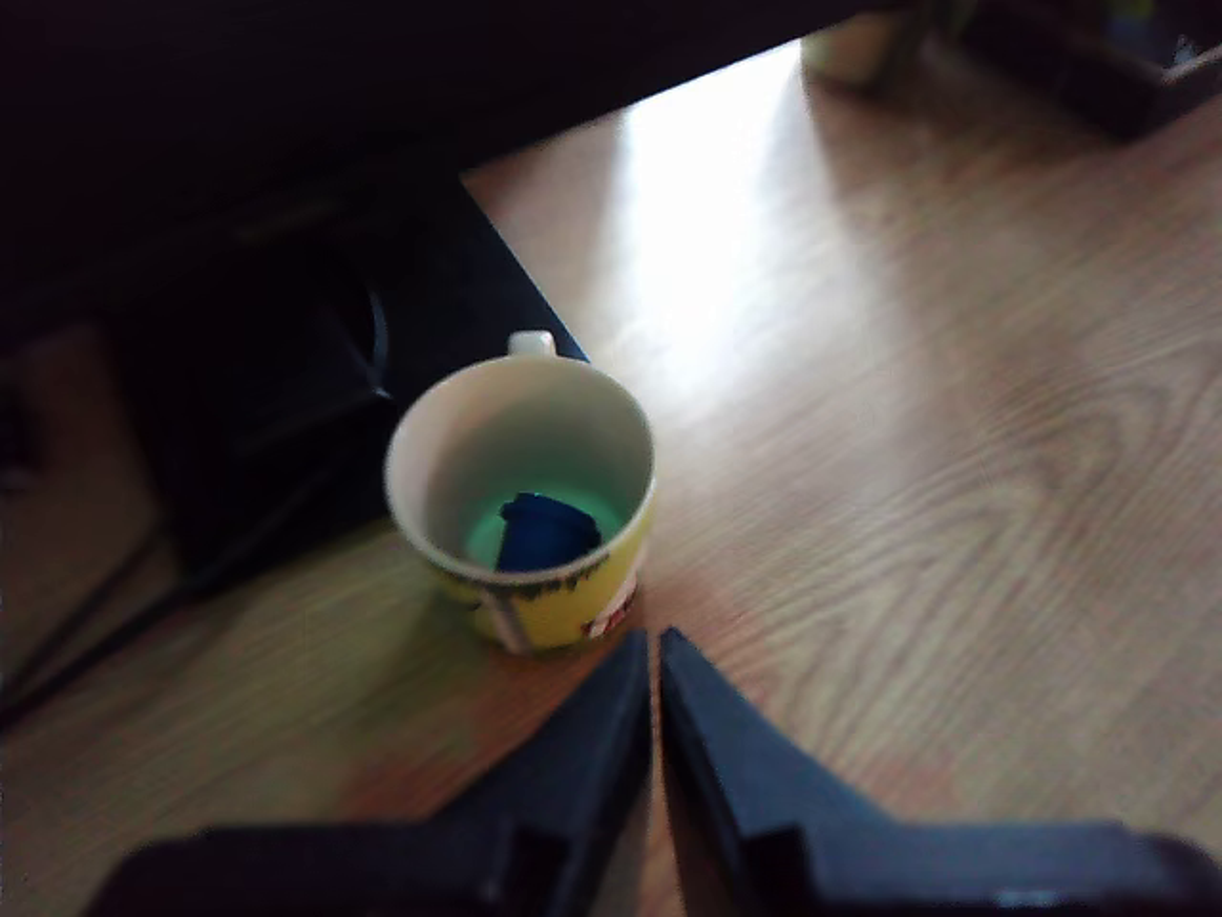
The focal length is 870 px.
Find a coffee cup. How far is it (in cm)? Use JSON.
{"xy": [520, 499], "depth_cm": 30.4}
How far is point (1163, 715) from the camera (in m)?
0.287
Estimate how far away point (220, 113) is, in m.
0.235
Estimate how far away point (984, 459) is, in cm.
34.3
